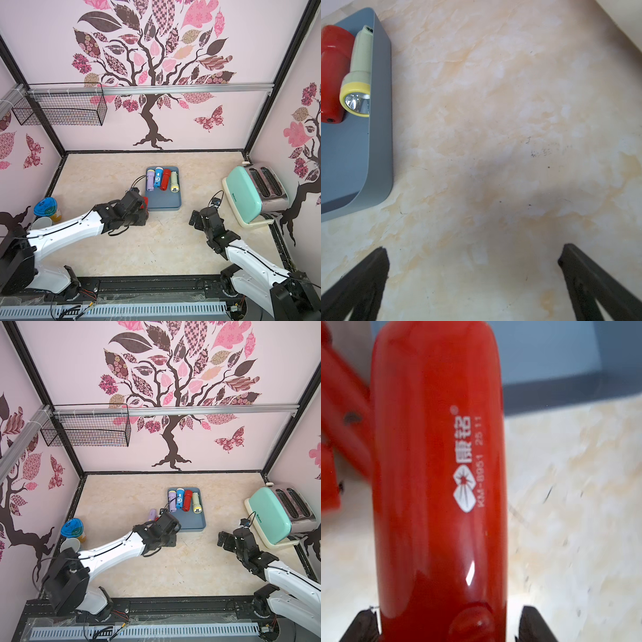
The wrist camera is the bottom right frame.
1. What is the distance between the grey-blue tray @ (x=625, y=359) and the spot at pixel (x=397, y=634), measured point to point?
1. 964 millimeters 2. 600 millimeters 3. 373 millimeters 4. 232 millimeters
4.
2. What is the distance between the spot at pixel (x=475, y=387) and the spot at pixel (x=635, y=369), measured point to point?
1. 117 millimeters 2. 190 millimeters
2.
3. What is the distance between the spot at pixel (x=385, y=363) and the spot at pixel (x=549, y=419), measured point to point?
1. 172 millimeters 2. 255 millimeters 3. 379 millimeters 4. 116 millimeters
1.
